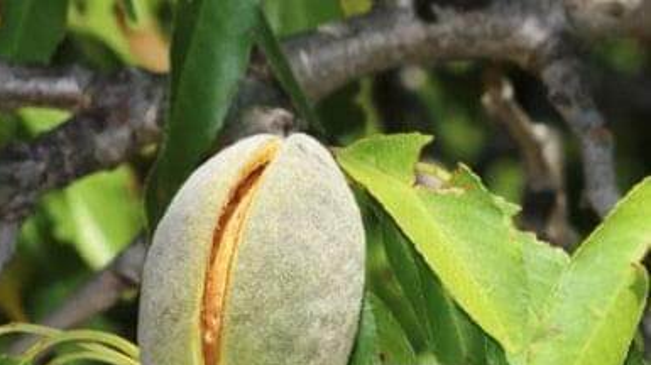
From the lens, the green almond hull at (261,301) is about 13.4 inches away.
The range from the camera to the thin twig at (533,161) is 20.2 inches.
